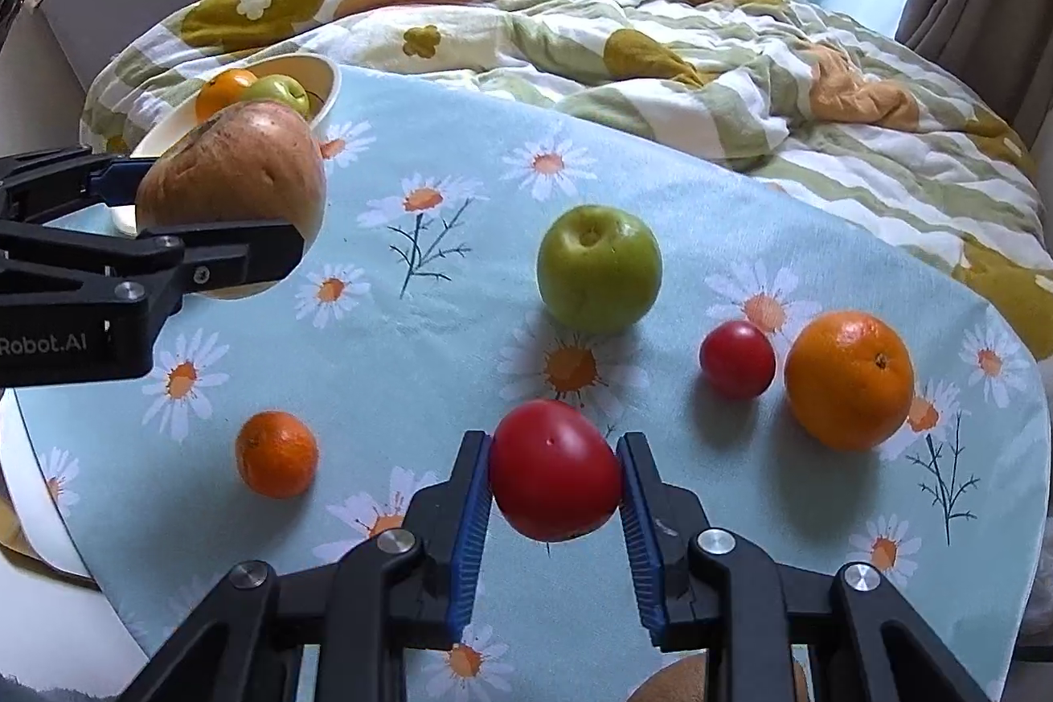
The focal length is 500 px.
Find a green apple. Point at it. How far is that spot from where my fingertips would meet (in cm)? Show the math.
Where the fingertips would meet: pixel (554, 461), depth ≈ 12.9 cm
Green apple: pixel (600, 259), depth ≈ 18.3 cm
Forward = object depth - fingertip depth = 18.3 - 12.9 = 5.4 cm
Right of the fingertips ≈ 1.7 cm
Down from the fingertips ≈ -6.1 cm
Total distance = √(forward² + right² + down²) = √(5.4² + 1.7² + (-6.1)²) = 8.3 cm
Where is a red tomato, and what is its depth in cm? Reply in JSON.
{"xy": [555, 473], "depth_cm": 10.3}
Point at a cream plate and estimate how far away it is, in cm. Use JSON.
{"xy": [318, 74], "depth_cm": 31.3}
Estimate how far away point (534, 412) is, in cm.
11.5
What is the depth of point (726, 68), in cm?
65.4
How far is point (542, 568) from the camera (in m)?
0.168
